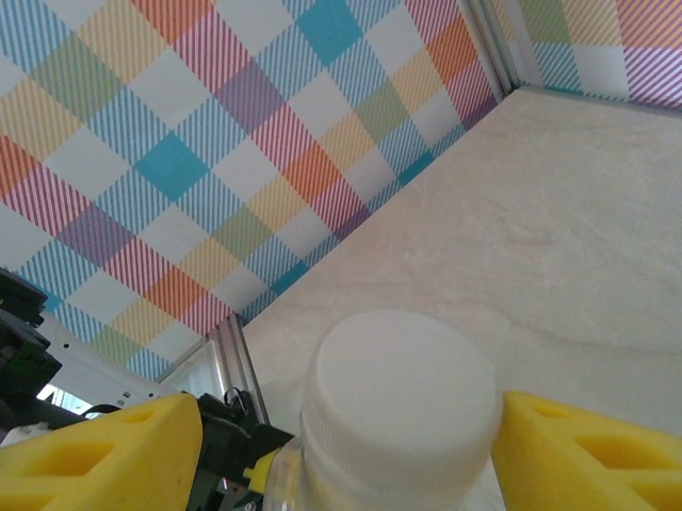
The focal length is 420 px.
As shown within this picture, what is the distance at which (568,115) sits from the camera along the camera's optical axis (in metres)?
0.67

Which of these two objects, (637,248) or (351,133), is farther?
(351,133)

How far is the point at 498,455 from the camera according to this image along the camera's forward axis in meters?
0.09

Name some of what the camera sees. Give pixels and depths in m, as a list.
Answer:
- white-capped bottle (400, 389): 0.082 m

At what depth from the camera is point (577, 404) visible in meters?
0.41

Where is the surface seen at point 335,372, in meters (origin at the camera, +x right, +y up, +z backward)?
(0.000, -0.024, -0.086)

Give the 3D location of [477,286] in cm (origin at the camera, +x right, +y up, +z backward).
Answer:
(19.1, -4.0, -56.3)

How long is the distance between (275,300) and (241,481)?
2.103ft

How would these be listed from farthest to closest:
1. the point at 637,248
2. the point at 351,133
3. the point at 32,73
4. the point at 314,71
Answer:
the point at 351,133
the point at 314,71
the point at 32,73
the point at 637,248

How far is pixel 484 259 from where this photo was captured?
58.7cm

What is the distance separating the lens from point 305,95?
28.26 inches

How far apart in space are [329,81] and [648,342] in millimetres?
592

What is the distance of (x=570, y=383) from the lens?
425 mm

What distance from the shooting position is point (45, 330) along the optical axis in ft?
1.48

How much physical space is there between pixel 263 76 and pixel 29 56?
321 mm

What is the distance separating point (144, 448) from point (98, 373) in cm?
47.9

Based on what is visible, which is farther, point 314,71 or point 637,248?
point 314,71

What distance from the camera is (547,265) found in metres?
0.52
